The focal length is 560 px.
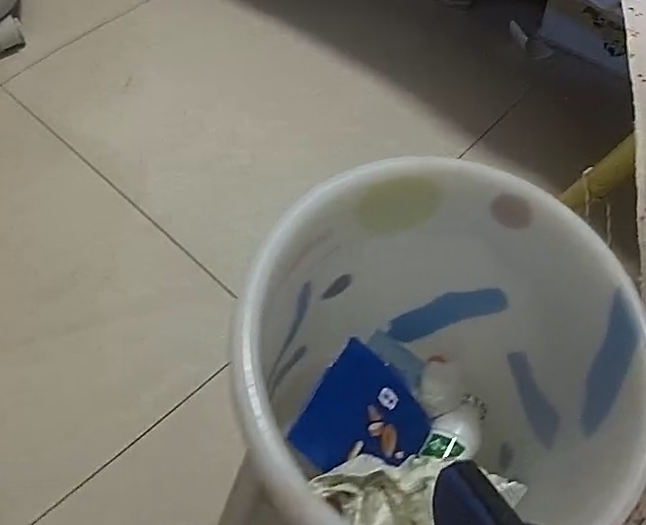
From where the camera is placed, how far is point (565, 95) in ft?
2.62

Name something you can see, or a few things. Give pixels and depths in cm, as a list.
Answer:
- white bin (448, 375): 34.9 cm
- blue carton (357, 418): 28.8 cm
- crumpled paper (394, 504): 25.9 cm

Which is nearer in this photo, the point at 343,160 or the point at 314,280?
the point at 314,280

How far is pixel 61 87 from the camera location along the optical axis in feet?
2.36

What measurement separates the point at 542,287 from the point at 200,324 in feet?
1.16

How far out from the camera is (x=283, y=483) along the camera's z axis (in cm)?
16.7

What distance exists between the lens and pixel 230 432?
1.565 feet

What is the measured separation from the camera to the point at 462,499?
0.10 m

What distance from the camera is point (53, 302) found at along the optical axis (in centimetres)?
53.1

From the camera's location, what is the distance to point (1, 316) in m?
0.52

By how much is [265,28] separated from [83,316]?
537 millimetres

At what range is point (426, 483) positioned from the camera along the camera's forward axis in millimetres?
256

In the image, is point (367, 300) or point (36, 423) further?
point (36, 423)

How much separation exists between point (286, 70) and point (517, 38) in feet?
1.32

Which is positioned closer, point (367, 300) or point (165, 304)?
point (367, 300)

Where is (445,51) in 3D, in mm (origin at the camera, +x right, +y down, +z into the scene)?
(201, -328, 820)

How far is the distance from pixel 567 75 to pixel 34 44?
0.88 metres

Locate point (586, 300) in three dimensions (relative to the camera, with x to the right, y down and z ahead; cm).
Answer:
(12.9, 1.5, 24.9)
